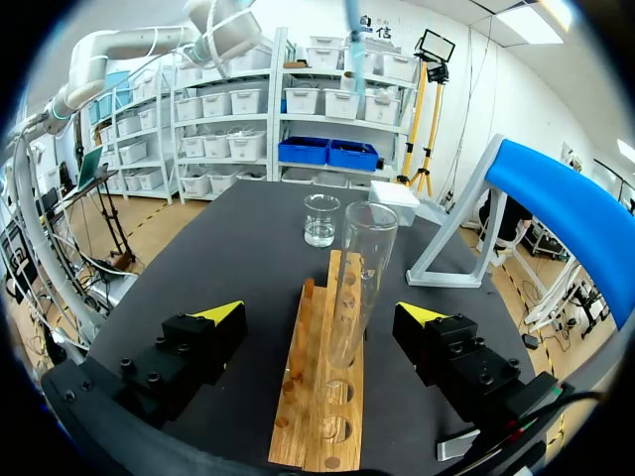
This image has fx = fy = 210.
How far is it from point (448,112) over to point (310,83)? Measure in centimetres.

154.4 cm

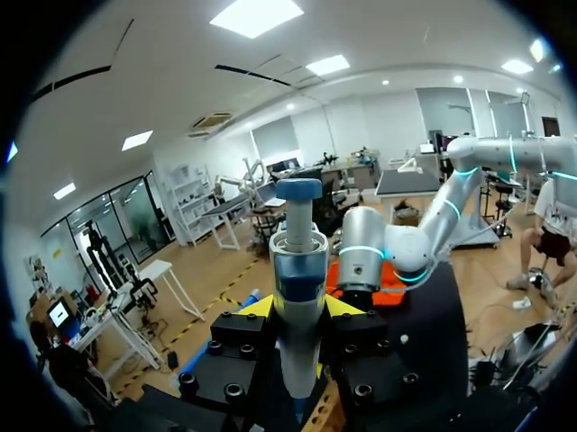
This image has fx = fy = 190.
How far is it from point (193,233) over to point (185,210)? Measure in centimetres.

61.1 cm

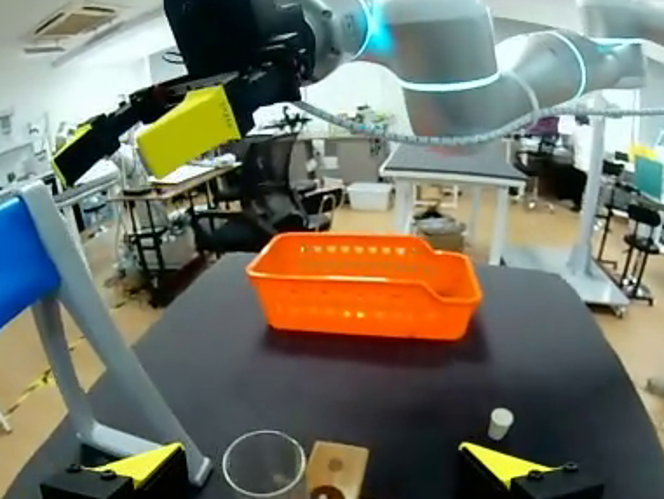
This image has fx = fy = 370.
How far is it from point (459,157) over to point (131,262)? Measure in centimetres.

243.0 cm

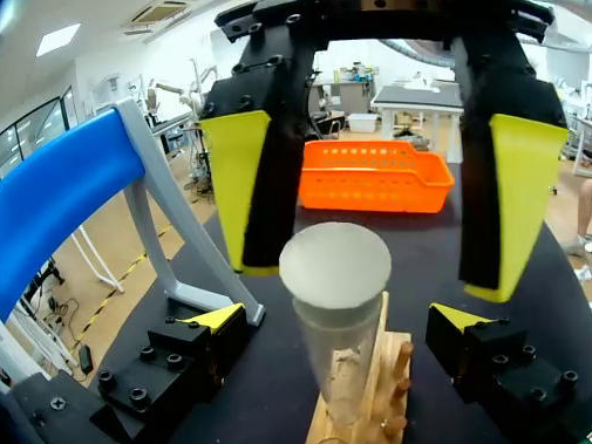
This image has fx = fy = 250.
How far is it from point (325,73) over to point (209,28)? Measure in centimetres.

301.7 cm

